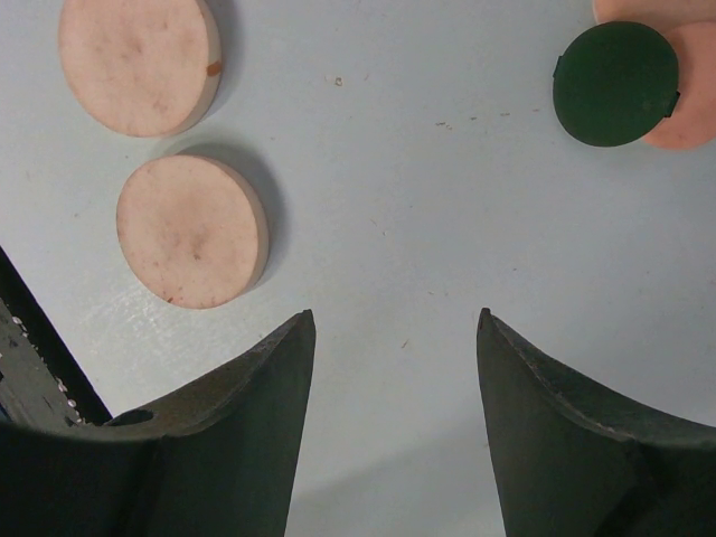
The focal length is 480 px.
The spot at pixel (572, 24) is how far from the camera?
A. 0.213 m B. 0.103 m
A
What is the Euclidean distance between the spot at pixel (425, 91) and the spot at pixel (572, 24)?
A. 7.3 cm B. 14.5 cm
A
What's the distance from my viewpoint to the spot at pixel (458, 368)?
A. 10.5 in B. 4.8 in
A
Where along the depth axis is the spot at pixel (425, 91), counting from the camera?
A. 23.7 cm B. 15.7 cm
A
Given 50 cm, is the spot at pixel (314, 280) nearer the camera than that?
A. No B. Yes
B
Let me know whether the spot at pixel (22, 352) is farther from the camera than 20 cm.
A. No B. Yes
B
